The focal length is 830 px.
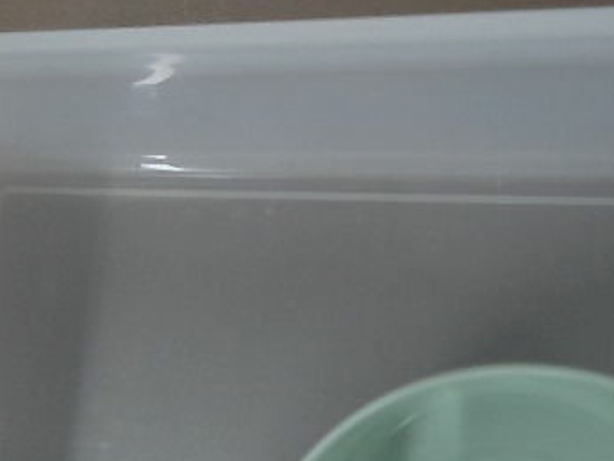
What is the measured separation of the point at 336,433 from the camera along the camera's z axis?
23.2 cm

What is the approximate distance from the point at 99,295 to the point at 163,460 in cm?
5.5

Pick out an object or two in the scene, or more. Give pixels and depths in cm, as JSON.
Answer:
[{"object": "frosted-white box", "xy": [441, 59], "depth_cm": 14.9}]

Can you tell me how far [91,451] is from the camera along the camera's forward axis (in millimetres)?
260

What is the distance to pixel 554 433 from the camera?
225 mm

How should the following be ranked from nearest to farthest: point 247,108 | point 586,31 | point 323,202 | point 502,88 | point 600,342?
point 586,31, point 502,88, point 247,108, point 600,342, point 323,202

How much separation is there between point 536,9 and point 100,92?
5.24 inches

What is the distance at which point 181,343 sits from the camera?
256mm

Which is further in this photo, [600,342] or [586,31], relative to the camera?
[600,342]

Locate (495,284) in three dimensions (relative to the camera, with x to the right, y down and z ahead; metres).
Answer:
(0.053, 0.015, 0.235)

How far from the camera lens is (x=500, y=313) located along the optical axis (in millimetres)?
233

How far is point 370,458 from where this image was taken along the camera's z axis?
234mm

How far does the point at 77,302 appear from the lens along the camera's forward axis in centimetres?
26.7

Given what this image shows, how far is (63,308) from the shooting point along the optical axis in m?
0.268

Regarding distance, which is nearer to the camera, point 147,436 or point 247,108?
point 247,108

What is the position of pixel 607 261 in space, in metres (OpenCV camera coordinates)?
(0.082, 0.008, 0.228)

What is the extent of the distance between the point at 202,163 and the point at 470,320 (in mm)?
94

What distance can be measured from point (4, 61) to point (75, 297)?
120 millimetres
